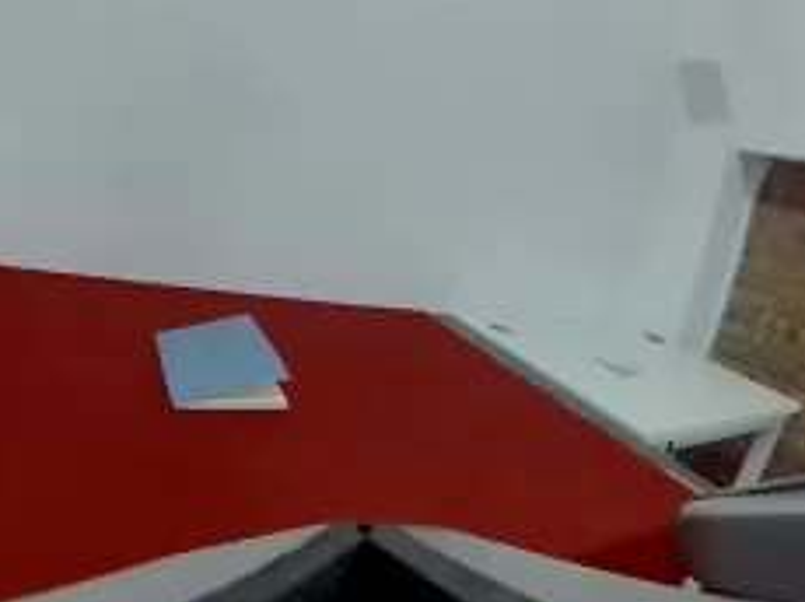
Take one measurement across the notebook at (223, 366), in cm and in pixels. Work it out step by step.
Actual size ≈ 16.1 cm
Edge pixels: (162, 373), (280, 361)
Size in the image = √((280 - 162)² + (373 - 361)²) = 119 px
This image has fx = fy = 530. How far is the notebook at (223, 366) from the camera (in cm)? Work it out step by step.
Distance = focal length · actual size / size in the image = 530 · 16.1 / 119 = 71.7 cm
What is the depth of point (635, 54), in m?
1.421
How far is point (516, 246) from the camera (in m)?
1.409
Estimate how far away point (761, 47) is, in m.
1.412
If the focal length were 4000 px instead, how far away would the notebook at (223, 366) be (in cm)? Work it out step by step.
Distance = focal length · actual size / size in the image = 4000 · 16.1 / 119 = 541.2 cm
